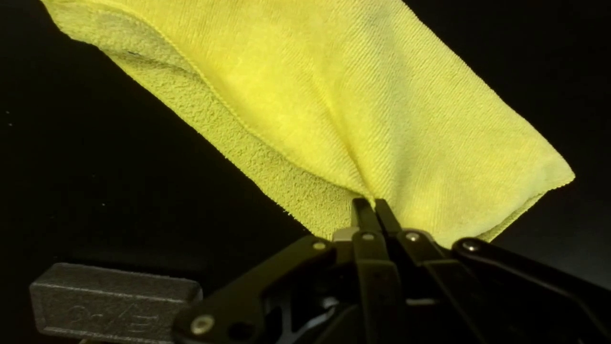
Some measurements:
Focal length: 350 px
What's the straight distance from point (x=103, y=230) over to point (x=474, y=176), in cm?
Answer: 25.6 cm
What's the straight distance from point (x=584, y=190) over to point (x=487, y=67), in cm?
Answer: 11.2 cm
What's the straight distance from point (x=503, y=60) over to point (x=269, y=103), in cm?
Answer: 15.2 cm
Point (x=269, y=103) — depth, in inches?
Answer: 6.9 in
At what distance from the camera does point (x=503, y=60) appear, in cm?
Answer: 21.9 cm
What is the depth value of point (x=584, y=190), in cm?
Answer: 24.1 cm
